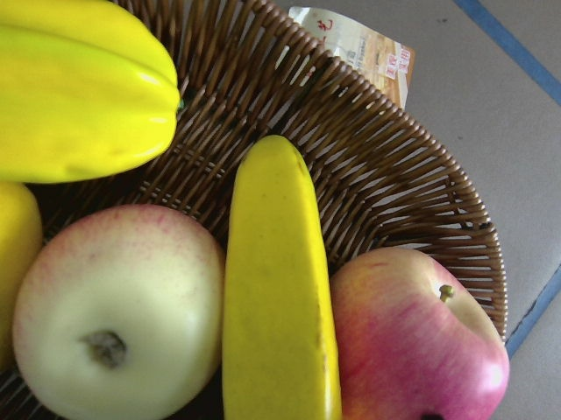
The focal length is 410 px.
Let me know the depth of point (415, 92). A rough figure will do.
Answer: 22 centimeters
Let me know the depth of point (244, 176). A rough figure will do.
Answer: 16 centimeters
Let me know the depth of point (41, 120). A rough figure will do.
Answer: 13 centimeters
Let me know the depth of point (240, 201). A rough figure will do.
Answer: 16 centimeters
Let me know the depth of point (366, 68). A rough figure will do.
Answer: 21 centimeters
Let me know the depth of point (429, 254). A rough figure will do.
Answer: 21 centimeters
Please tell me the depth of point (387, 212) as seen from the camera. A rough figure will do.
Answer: 21 centimeters
